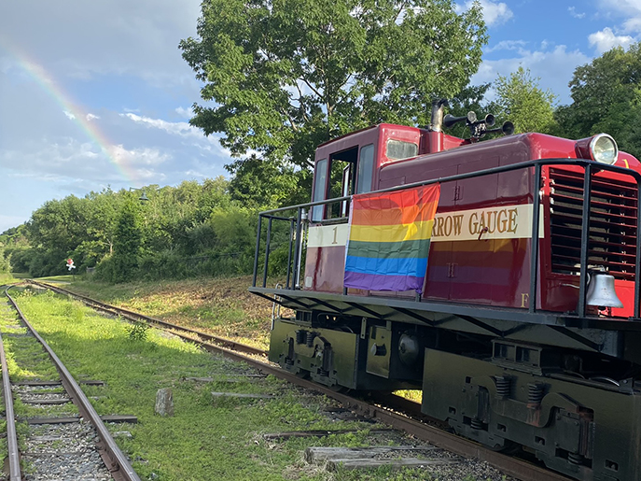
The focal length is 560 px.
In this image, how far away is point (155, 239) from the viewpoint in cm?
4037

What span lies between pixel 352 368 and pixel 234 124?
11621 millimetres

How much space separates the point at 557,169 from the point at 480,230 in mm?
874

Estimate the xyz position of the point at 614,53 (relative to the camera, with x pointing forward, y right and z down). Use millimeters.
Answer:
(30988, 16252, -10319)

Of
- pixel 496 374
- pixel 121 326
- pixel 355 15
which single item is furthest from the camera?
pixel 355 15

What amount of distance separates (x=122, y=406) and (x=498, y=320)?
15.4 ft

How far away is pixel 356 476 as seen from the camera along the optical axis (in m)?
4.63

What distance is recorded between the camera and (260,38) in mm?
18781

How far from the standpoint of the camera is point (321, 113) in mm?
18922

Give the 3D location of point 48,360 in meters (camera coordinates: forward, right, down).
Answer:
(10.19, -4.90, 2.16)

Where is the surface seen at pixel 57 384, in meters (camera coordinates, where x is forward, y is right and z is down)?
(8.22, -3.83, 2.09)

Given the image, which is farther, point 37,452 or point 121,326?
point 121,326

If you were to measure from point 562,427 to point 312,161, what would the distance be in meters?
15.6

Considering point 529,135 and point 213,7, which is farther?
point 213,7

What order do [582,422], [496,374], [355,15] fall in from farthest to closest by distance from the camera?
[355,15]
[496,374]
[582,422]

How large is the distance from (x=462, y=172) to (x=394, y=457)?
285cm

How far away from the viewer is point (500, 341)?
15.8 feet

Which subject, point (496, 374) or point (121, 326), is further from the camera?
point (121, 326)

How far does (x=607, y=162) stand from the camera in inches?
189

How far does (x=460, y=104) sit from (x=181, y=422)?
1561cm

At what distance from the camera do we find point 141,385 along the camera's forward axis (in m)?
8.22

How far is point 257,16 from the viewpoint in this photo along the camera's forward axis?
1855 centimetres

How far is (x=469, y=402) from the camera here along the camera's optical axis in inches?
196
